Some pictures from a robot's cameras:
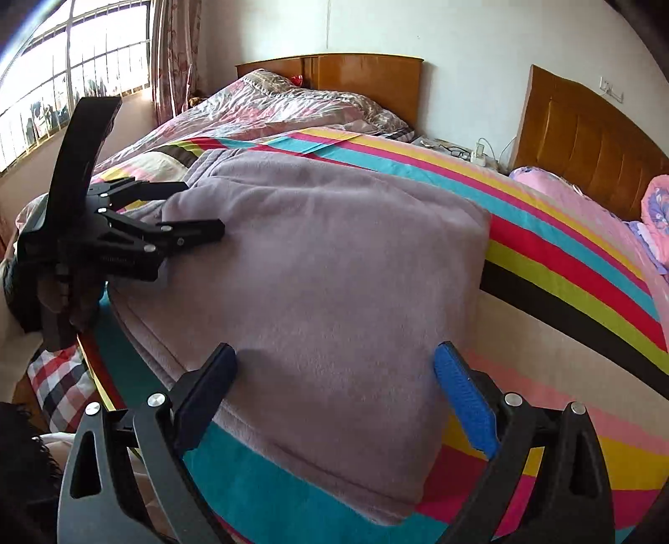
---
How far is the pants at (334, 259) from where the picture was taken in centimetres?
Around 15.1 cm

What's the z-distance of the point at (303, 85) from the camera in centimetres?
Around 142.6 cm

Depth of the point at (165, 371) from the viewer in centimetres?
Around 10.2 cm

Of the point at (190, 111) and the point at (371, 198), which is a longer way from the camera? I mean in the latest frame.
The point at (190, 111)

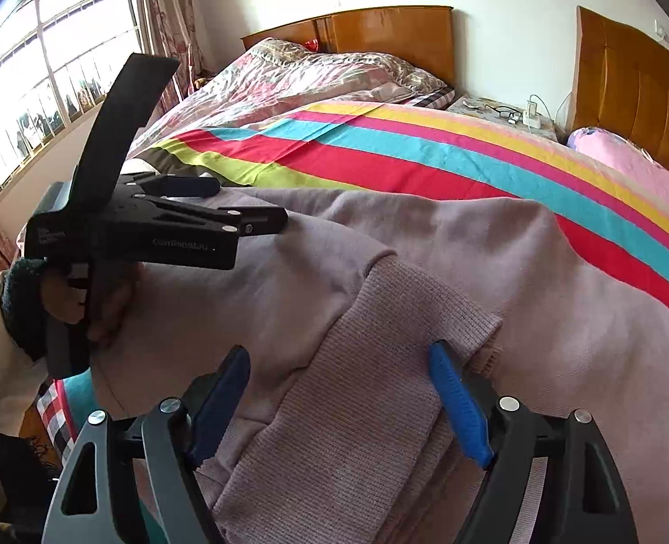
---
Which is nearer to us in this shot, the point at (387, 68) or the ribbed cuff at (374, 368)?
The ribbed cuff at (374, 368)

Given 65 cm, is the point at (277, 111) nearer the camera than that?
Nope

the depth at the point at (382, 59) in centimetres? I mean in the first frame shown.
Around 108.4 cm

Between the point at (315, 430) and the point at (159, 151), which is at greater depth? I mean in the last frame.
The point at (159, 151)

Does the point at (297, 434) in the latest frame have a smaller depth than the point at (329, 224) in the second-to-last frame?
Yep

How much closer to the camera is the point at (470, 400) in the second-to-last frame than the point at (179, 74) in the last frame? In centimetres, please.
137.6 cm

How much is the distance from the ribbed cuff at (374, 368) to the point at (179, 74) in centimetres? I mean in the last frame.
Around 233.9 cm

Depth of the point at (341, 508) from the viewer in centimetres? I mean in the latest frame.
Around 7.3 cm

